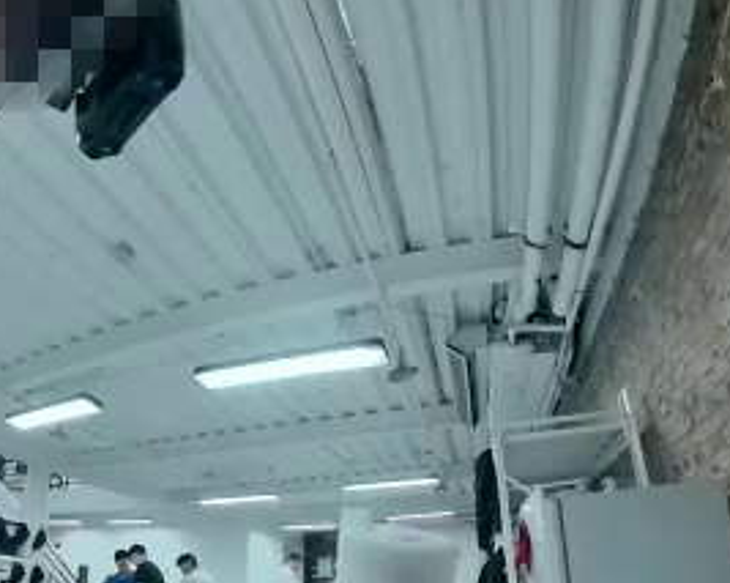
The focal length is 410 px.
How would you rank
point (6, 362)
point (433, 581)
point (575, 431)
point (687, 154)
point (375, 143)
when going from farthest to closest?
1. point (6, 362)
2. point (375, 143)
3. point (575, 431)
4. point (687, 154)
5. point (433, 581)

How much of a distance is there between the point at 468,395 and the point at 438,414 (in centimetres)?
85.0

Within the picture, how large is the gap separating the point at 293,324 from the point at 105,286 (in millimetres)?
1209

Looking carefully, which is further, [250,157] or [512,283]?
[512,283]

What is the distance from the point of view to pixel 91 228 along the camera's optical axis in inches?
81.64

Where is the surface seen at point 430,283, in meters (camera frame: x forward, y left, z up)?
(2.146, -0.330, 0.048)

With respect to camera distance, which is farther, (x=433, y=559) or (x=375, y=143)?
(x=375, y=143)

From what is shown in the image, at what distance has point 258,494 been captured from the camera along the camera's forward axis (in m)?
3.779

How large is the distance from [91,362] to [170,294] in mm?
866

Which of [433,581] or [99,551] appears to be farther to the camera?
[99,551]

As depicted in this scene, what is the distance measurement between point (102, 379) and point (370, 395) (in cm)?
230.3

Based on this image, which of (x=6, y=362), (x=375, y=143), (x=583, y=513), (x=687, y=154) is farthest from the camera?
(x=6, y=362)

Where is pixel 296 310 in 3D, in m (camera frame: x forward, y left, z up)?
(2.335, 0.379, -0.098)

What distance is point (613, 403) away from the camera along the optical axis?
181.3 centimetres

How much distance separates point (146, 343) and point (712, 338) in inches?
112.79

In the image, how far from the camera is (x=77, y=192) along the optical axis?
190.3cm

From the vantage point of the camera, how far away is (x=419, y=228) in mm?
2187

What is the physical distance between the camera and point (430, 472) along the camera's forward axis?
3.720 meters

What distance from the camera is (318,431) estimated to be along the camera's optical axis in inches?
147.65

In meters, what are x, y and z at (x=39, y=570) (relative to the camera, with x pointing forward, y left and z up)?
(3.340, 3.949, -2.857)

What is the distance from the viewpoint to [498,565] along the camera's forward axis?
4.221 feet

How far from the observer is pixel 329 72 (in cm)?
152.5

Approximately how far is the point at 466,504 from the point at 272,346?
2.482m
